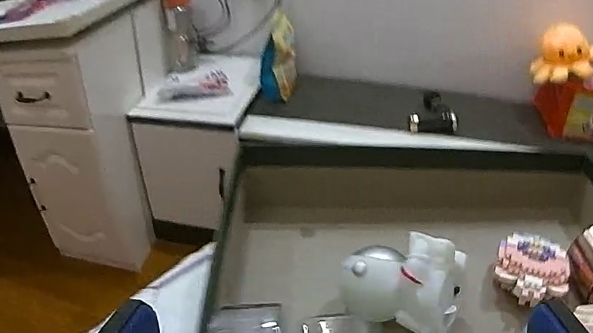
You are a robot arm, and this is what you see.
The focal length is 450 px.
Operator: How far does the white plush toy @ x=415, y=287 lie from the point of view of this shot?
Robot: That's 211 millimeters.
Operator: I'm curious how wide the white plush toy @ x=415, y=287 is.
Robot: The white plush toy @ x=415, y=287: about 63 millimeters.
